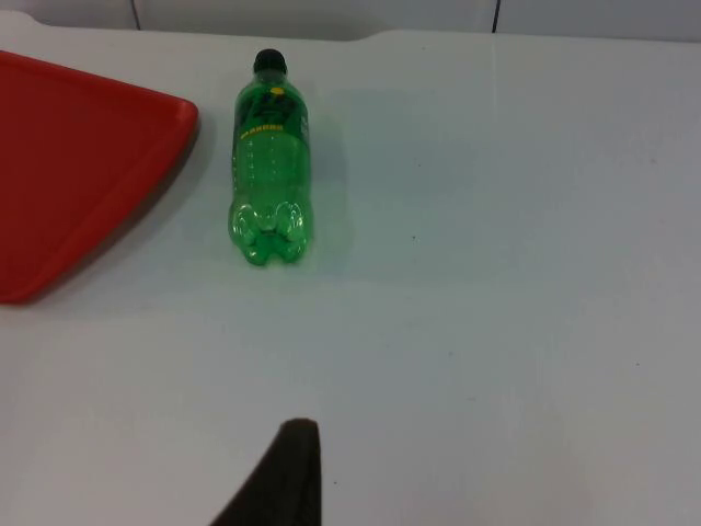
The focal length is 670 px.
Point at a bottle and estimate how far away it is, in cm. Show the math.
Location: (271, 207)
Edge pixels: (232, 157), (309, 157)
Size in pixels = 309 - 232 = 77 px
Actual size: about 6.0 cm
Depth = focal length * actual size / size in pixels = 670 * 6.0 / 77 = 52.2 cm
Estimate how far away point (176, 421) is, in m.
0.429
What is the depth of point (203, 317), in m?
0.482
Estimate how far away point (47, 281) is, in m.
0.488
